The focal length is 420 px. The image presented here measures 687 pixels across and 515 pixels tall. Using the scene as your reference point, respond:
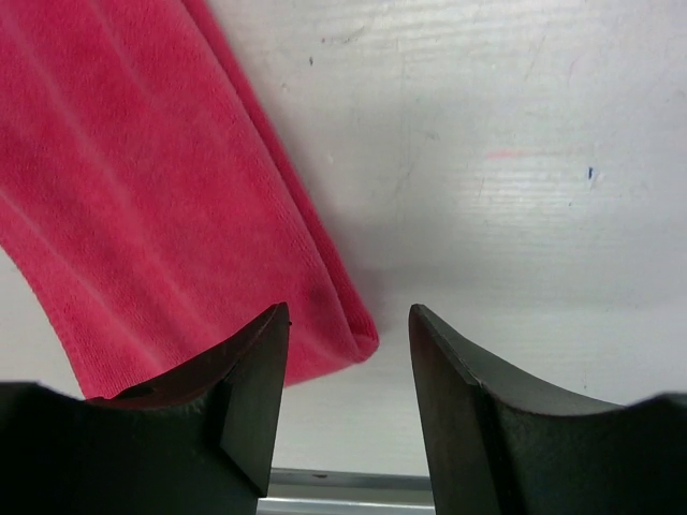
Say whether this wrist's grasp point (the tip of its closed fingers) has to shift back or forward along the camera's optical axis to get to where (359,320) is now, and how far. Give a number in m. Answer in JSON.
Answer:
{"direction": "forward", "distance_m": 0.038}

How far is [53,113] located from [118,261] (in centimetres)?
6.5

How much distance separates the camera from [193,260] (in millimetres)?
185

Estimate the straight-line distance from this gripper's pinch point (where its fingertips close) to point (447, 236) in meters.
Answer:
0.06

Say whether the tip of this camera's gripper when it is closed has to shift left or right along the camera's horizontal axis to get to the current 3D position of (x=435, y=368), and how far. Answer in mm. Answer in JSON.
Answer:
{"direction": "right", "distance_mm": 22}

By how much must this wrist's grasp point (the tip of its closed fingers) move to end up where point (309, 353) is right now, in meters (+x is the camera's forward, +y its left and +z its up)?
(0.041, 0.018, -0.022)

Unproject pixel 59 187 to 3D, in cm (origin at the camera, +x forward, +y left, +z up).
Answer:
(18.0, 12.6, 3.3)

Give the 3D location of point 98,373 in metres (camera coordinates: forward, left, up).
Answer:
(0.212, 0.129, -0.056)

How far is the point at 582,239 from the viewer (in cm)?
17.0

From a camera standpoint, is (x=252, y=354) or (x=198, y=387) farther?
(x=252, y=354)

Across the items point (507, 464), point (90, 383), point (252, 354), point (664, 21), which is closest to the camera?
point (507, 464)

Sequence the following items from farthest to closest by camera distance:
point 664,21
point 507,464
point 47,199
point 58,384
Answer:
point 58,384
point 47,199
point 664,21
point 507,464

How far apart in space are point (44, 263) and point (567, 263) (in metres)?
0.23

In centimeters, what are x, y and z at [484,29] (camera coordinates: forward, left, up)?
(14.6, -4.6, 8.2)

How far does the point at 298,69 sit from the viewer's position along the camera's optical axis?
0.518 feet

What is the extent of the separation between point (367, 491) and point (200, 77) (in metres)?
0.23

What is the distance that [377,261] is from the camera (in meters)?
0.18

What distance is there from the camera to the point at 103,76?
0.529ft

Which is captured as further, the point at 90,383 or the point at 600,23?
the point at 90,383

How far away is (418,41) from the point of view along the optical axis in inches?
5.90

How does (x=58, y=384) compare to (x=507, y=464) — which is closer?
(x=507, y=464)

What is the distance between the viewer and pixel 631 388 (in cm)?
19.4

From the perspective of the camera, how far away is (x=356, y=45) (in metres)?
0.15

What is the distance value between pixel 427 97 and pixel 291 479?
21.7cm

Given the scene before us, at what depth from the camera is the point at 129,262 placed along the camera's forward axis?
0.621ft

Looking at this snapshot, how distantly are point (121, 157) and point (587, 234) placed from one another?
0.19m

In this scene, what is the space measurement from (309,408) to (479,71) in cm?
17.5
